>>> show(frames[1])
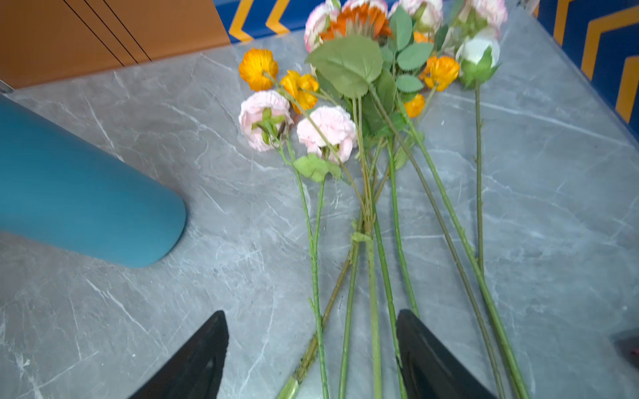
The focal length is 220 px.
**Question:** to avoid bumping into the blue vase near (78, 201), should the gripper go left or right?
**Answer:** right

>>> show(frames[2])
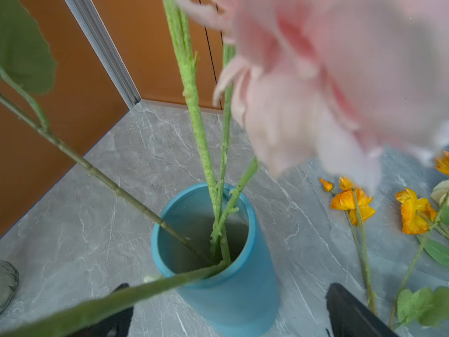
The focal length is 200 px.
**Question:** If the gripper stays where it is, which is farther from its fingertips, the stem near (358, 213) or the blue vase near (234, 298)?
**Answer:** stem

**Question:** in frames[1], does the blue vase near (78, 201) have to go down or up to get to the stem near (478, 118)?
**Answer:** up

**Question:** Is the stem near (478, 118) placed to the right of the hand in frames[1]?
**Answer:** yes

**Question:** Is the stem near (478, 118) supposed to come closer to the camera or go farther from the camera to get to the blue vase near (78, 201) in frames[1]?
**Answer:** closer

